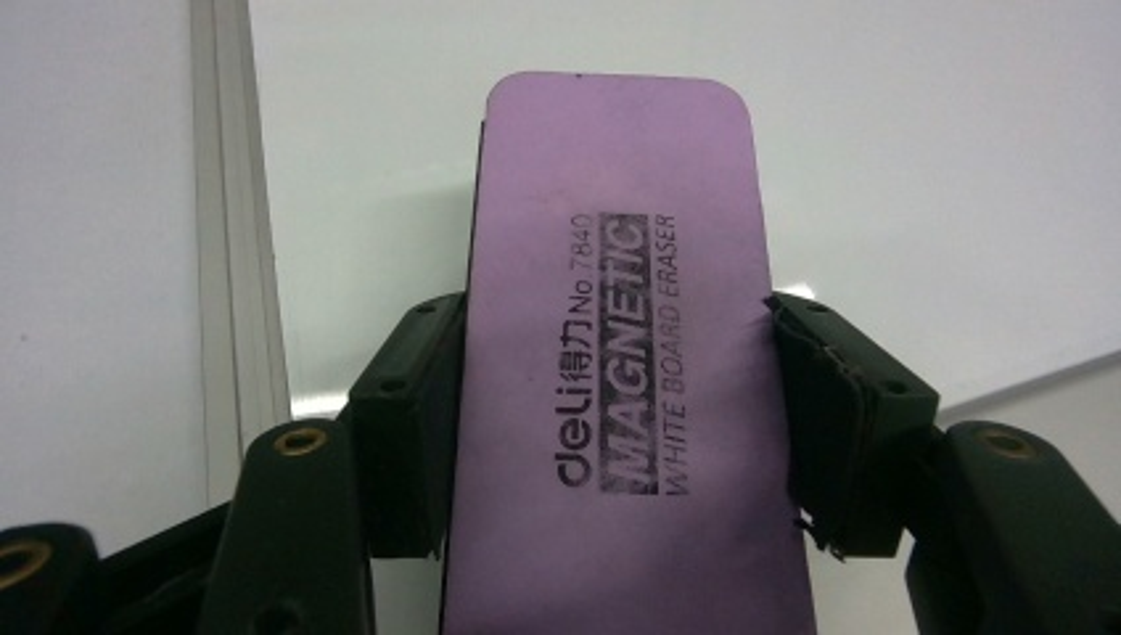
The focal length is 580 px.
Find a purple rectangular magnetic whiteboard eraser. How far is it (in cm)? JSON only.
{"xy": [625, 535], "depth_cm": 7.3}
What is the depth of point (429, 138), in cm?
17.0
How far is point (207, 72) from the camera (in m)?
0.178
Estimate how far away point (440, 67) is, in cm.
18.3
